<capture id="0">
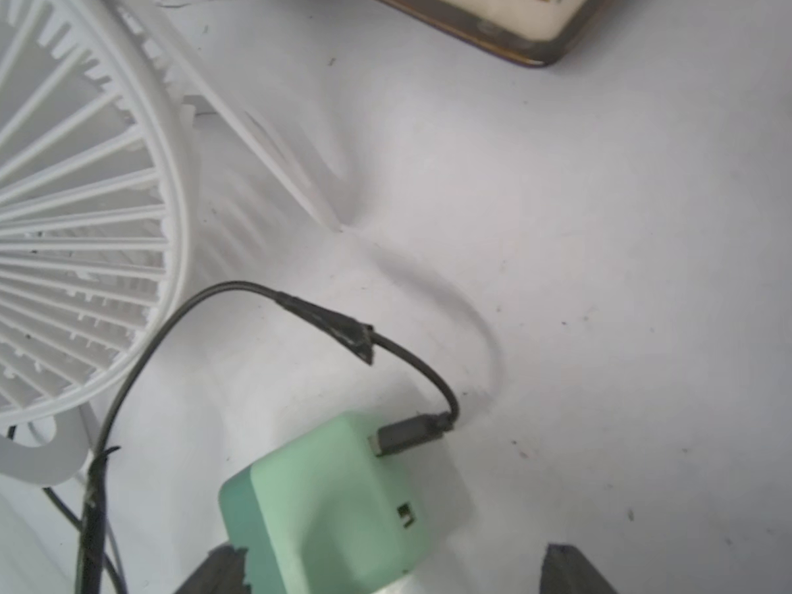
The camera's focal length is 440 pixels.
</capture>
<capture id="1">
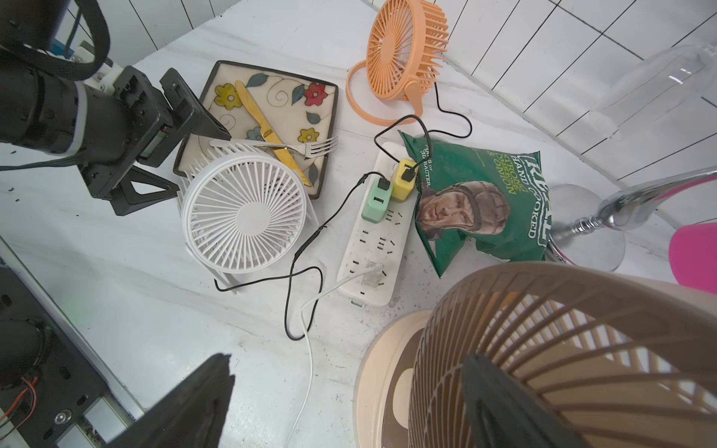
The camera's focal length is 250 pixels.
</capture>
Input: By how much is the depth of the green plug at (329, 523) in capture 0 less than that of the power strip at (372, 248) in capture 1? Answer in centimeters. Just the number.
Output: 23.4
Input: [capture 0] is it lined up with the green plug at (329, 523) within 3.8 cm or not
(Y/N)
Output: Y.
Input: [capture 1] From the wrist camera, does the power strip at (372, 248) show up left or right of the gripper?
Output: right
